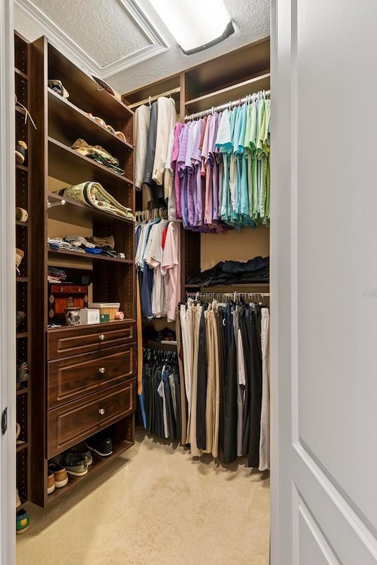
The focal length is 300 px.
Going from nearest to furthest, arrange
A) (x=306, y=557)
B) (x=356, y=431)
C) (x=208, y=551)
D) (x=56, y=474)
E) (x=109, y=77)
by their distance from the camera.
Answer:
(x=356, y=431) → (x=306, y=557) → (x=208, y=551) → (x=56, y=474) → (x=109, y=77)

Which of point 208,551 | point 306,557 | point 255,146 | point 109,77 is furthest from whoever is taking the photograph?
point 109,77

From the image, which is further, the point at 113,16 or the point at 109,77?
the point at 109,77

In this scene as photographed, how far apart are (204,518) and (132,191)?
2085 millimetres

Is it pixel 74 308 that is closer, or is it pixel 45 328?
pixel 45 328

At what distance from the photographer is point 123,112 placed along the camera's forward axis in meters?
2.22

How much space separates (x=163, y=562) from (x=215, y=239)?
210 centimetres

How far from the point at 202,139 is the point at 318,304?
1960mm

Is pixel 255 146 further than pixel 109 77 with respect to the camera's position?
No

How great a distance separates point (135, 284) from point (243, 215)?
0.90m

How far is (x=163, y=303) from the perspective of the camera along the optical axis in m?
2.35

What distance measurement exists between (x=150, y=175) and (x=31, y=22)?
3.63ft

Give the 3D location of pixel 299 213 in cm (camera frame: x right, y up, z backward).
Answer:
(23, 14, -66)

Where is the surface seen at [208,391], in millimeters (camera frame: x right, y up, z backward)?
(134, -756, -2071)

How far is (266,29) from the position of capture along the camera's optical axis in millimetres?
1993

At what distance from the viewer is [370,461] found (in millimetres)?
386

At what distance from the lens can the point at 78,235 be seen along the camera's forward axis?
226 cm

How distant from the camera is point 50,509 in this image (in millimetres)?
1548

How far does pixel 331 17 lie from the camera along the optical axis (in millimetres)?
497

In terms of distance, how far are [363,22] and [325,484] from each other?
2.26 feet

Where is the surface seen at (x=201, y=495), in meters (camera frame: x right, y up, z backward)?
(0.07, -1.23, -1.70)

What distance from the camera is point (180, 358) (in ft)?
7.29

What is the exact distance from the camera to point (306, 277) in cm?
61
